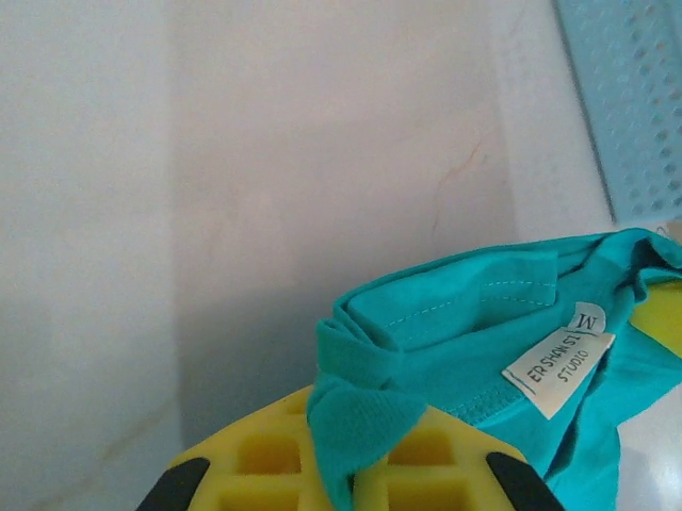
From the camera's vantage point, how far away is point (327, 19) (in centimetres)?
20.2

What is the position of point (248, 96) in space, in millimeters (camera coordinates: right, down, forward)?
(-37, -63, 167)

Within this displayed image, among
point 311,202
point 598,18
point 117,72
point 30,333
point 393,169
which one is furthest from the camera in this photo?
point 598,18

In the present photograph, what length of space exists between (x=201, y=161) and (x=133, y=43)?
44mm

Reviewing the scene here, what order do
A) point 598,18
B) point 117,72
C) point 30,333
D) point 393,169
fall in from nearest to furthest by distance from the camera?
point 30,333 → point 117,72 → point 393,169 → point 598,18

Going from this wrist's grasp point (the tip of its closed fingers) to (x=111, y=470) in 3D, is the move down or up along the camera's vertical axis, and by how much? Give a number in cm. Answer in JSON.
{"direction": "down", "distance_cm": 2.6}

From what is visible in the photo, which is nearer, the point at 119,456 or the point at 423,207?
the point at 119,456

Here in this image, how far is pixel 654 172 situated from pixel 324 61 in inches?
13.46

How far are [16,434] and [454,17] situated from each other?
0.313m

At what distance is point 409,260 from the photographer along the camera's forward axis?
213 millimetres

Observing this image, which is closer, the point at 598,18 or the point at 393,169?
the point at 393,169

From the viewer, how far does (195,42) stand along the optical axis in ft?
0.511

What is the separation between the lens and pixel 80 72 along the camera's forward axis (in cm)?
12.9

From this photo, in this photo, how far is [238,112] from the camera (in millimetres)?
163

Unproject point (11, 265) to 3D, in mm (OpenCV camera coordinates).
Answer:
(-88, 3, 111)

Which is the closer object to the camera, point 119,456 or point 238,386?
point 119,456

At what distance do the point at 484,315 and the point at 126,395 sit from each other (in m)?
0.116

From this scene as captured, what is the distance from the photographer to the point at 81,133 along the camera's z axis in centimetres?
12.7

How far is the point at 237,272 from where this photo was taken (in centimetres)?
15.2

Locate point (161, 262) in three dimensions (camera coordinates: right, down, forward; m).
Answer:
(-0.059, 0.002, 0.136)

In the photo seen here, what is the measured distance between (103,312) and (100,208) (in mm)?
32

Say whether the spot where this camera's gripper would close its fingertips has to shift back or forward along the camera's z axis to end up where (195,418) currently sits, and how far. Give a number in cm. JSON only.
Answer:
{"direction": "forward", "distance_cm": 4.1}

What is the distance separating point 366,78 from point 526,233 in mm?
163

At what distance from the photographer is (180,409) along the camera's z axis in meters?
0.132

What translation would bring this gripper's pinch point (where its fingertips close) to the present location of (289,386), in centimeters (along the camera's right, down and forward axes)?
(-2.1, 1.5, 6.5)

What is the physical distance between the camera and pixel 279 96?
6.95 inches

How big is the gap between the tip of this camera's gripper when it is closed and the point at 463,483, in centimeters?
3.8
